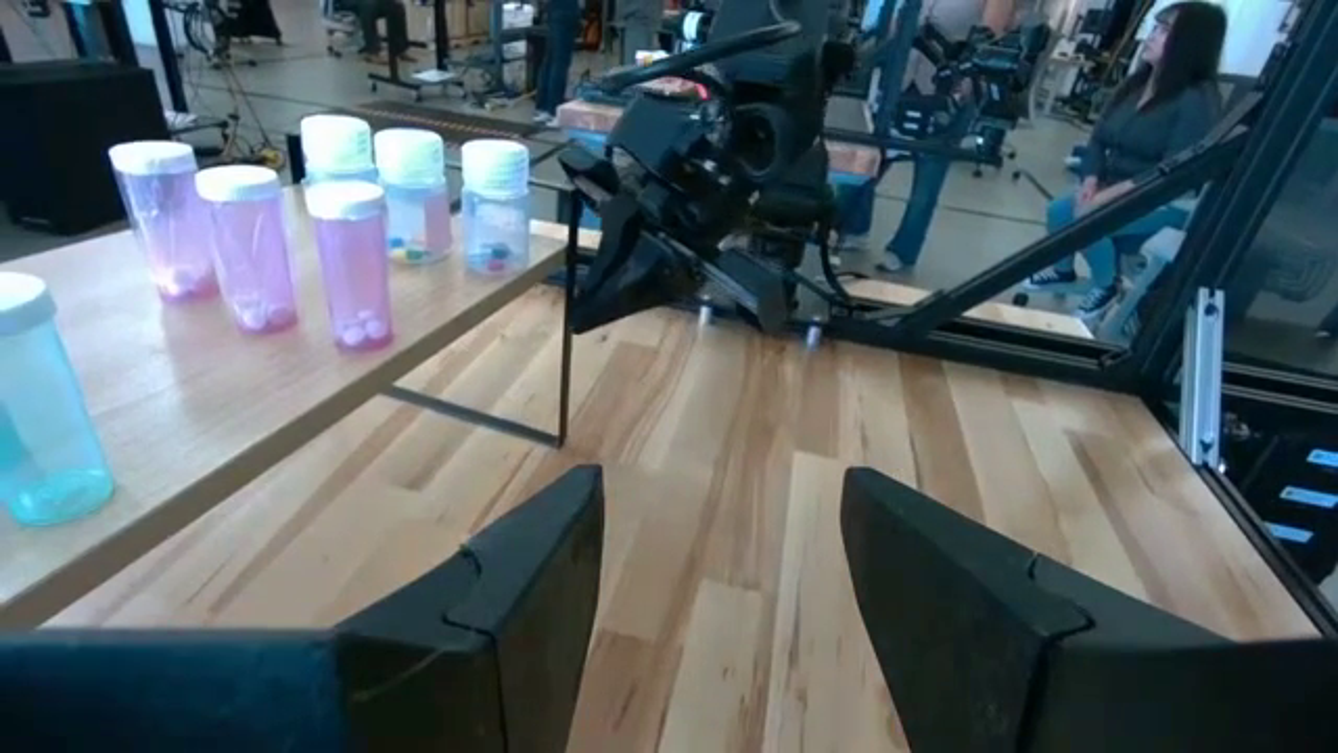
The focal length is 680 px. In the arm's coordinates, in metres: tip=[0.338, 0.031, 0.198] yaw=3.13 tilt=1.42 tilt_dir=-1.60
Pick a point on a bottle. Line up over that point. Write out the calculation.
Bottle: pixel (57, 484)
Where the gripper would land: below the image
Offset right in the image ≈ -0.177 m
Offset up in the image ≈ 0.063 m
Image right, in the arm's axes = (cos(yaw), sin(yaw)) = (cos(3.13), sin(3.13)) = (-1.000, 0.012)
Image up, in the arm's axes = (-sin(yaw), cos(yaw)) = (-0.012, -1.000)
Move = offset right × image right + offset up × image up = -0.177 × (-1.000, 0.012) + 0.063 × (-0.012, -1.000) = (0.176, -0.065) m
New position = tip + move = (0.338, 0.031) + (0.176, -0.065) = (0.514, -0.034) m
Length of the move = √(0.176² + (-0.065)²) = 0.188 m
Lined up to begin with (within 0.02 m)? 0.188 ≥ 0.02, so no
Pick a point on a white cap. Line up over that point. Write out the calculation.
White cap: pixel (141, 157)
Where the gripper would land: below the image
Offset right in the image ≈ -0.234 m
Offset up in the image ≈ 0.204 m
Image right, in the arm's axes = (cos(yaw), sin(yaw)) = (cos(3.13), sin(3.13)) = (-1.000, 0.012)
Image up, in the arm's axes = (-sin(yaw), cos(yaw)) = (-0.012, -1.000)
Move = offset right × image right + offset up × image up = -0.234 × (-1.000, 0.012) + 0.204 × (-0.012, -1.000) = (0.232, -0.207) m
New position = tip + move = (0.338, 0.031) + (0.232, -0.207) = (0.570, -0.176) m
Length of the move = √(0.232² + (-0.207)²) = 0.311 m
Lined up to begin with (within 0.02 m)? 0.311 ≥ 0.02, so no
